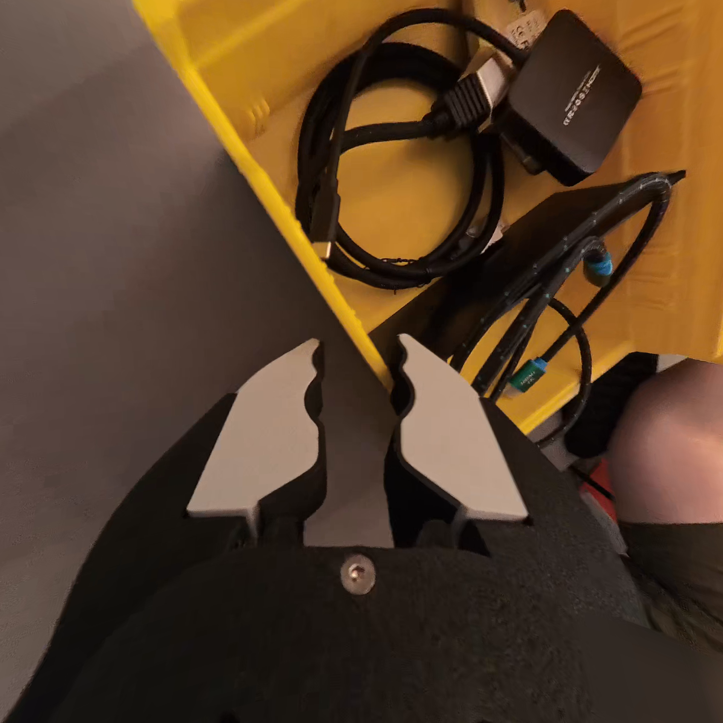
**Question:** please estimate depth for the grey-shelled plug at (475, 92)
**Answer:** 15.4cm.

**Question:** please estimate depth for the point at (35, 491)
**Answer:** 18.4cm.

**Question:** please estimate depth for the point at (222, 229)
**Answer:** 16.7cm.

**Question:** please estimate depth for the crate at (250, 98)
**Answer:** 11.8cm.

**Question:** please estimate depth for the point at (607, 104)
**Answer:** 15.3cm.

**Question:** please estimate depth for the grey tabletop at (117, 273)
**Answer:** 15.8cm.

